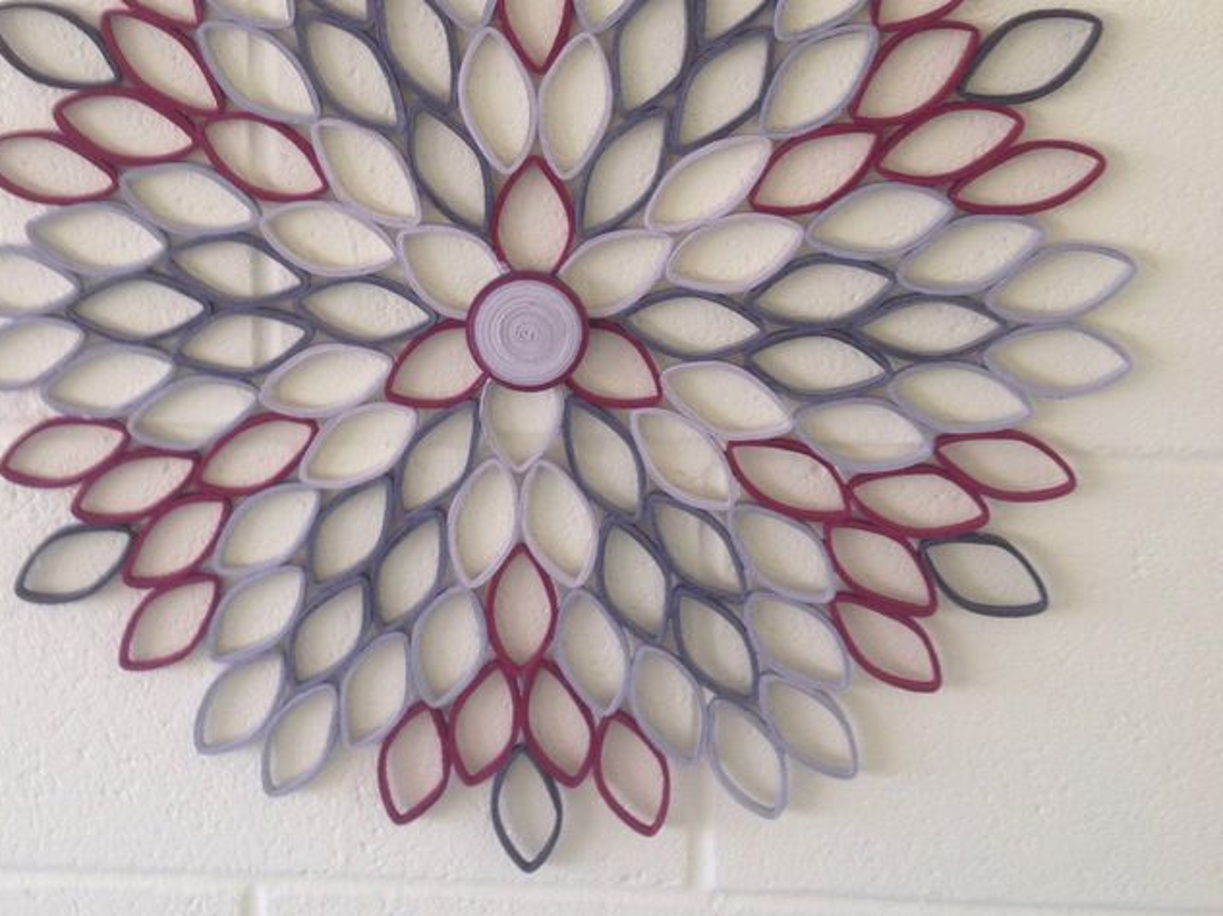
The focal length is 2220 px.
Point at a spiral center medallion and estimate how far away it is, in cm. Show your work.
Pixel: (526, 331)
Opposite edges: (474, 308), (580, 354)
Apparent size = sqrt((580 - 474)^2 + (354 - 308)^2) = 116 px
True size ≈ 4.7 cm
Depth = focal length * true size / apparent size = 2220 * 4.7 / 116 = 89.9 cm
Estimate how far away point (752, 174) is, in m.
0.906
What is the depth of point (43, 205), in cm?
91.5
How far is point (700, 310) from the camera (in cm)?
91.6
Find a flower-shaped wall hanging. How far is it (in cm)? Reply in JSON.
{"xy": [534, 283], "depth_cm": 89.7}
